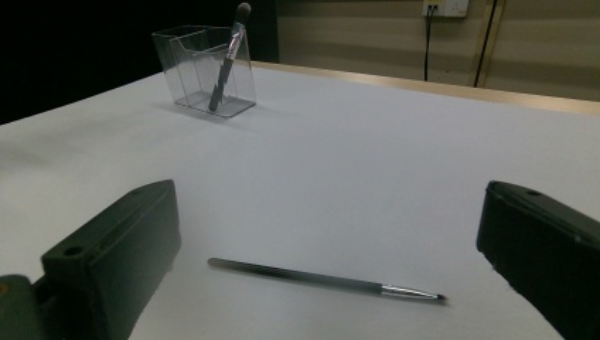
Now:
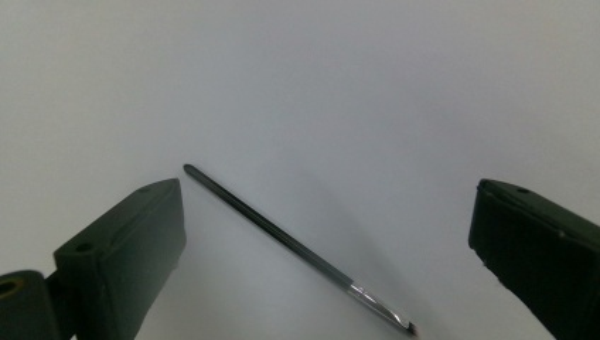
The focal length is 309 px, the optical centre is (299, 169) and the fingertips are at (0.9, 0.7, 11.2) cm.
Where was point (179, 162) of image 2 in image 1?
[203, 257]
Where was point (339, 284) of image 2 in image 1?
[368, 291]
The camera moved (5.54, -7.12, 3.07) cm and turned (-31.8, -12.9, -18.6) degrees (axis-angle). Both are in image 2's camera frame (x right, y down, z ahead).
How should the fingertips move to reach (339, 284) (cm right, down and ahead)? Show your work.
Same point in image 1: (368, 291)
Lens distortion: small
Corrected for the turn = (368, 291) rotated by (31.8, 12.9, 18.6) degrees = (423, 144)
Parallax in y = 144 - 284 = -140 px
Pixels from centre = 144 - 169 = -25 px
Depth = (focal length × move down - pixels from centre × move ahead) / parallax = (309 × (-7.12) - (-25) × 3.07) / (-140) = (-2200.08 - (-76.75)) / (-140) = -2123.33 / (-140) = 15.2 cm
Right of the camera = (x - centre x) × depth / focal length = (339 - 299) × 15.2 / 309 = 2.0 cm
Down from the camera = (y - centre y) × depth / focal length = (284 - 169) × 15.2 / 309 = 5.7 cm
Offset = (right, down, depth) - fingertips = (2.0, 5.7, 15.2) - (0.9, 0.7, 11.2) = (1.1, 5.0, 4.0) cm
Between the fingers? no
